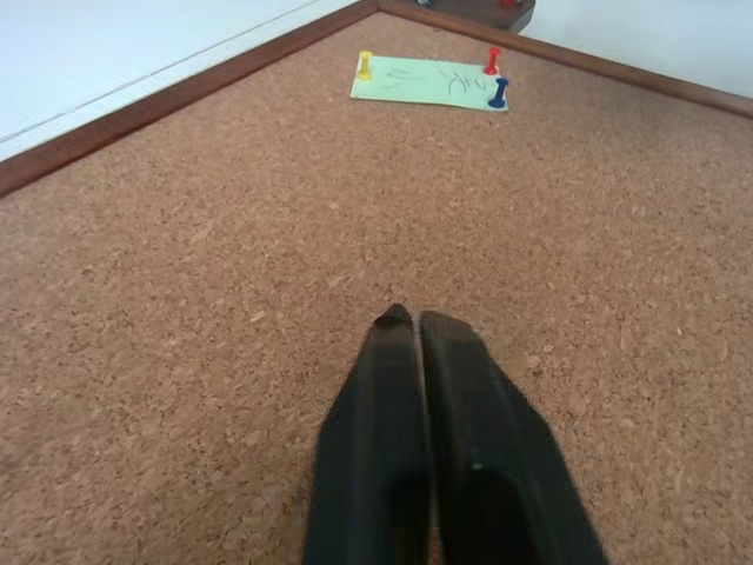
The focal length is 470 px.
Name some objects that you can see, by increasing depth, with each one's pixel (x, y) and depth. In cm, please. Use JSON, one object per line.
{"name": "dark brown object", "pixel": [31, 165], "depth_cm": 17.3}
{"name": "blue push pin", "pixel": [498, 101], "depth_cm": 22.0}
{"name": "green paper note", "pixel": [393, 79], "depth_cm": 23.4}
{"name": "yellow push pin", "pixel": [364, 73], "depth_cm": 23.7}
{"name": "red push pin", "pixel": [491, 68], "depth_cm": 24.4}

